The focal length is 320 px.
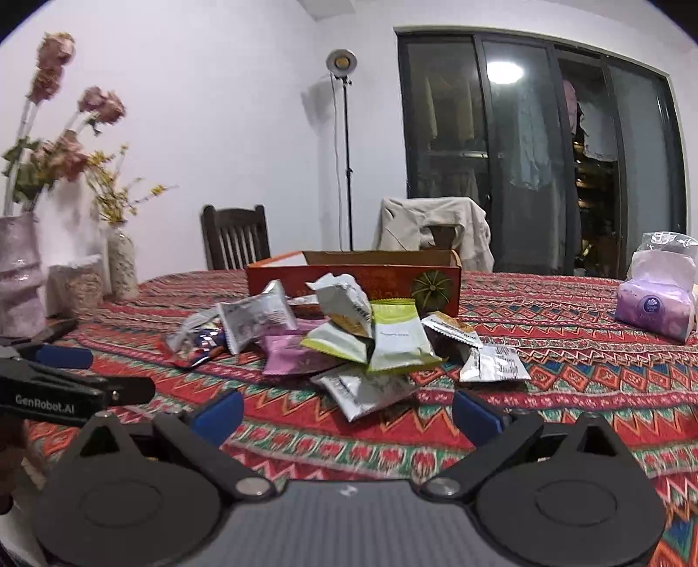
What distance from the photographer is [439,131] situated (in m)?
2.204

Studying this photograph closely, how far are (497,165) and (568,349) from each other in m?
1.991

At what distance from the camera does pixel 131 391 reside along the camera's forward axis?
15.6 centimetres

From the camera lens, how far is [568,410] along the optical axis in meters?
0.196

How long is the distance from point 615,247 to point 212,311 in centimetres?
406.9

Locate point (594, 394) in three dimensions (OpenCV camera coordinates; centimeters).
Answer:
(20.5, 6.7, 21.0)

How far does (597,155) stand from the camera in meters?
2.023

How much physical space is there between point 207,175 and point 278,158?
60.0 centimetres

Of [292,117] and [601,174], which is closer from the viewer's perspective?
[292,117]

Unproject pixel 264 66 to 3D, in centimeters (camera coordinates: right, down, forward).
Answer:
(-44.2, -128.6, 126.6)

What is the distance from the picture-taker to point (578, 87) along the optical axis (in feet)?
5.648

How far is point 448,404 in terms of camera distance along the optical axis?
0.226 metres

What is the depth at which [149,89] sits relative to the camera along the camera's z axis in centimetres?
69.6

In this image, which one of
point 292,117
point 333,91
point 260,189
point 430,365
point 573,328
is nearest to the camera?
point 430,365

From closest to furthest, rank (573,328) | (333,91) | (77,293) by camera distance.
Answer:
(573,328)
(77,293)
(333,91)

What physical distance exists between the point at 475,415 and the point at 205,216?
1.159 meters

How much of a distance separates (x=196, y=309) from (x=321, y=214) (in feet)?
5.738

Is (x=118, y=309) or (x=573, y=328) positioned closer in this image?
(x=573, y=328)

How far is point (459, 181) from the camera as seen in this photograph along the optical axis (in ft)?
7.580

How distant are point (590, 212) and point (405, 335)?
152.34 inches

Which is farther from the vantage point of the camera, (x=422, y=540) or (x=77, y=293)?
(x=77, y=293)

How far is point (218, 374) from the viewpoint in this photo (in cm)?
29.1

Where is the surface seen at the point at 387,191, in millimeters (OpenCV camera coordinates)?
(238, -799, 1979)
